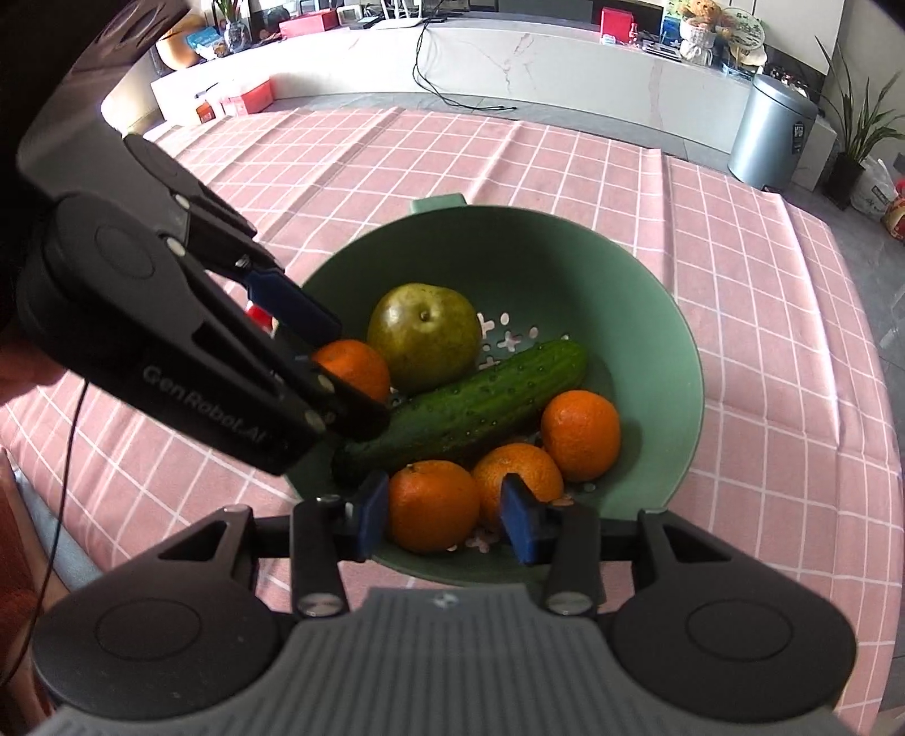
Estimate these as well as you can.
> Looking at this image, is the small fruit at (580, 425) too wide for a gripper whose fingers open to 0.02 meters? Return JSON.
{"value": true}
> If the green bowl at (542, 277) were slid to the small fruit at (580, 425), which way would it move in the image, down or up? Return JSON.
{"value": "down"}
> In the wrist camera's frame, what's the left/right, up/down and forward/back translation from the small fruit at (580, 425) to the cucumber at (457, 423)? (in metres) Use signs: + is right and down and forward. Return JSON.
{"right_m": -0.058, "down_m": -0.001, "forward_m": 0.008}
